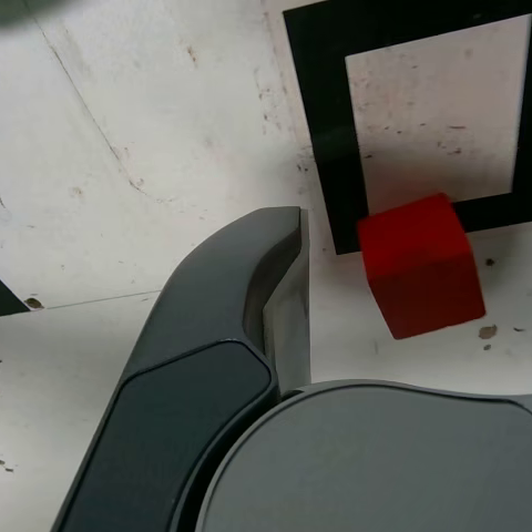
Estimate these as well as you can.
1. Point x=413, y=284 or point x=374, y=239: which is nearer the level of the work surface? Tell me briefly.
It's point x=374, y=239.
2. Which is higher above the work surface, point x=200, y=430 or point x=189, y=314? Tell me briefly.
It's point x=200, y=430.
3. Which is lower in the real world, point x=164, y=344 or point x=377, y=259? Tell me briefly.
It's point x=377, y=259.
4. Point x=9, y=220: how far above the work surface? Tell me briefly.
It's 0.0 centimeters up.
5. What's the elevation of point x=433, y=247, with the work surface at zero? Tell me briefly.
Its height is 3.3 centimeters.
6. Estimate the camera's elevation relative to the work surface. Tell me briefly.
It's 15.9 centimeters up.
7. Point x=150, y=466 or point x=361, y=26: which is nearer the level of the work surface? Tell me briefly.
Point x=361, y=26 is lower.
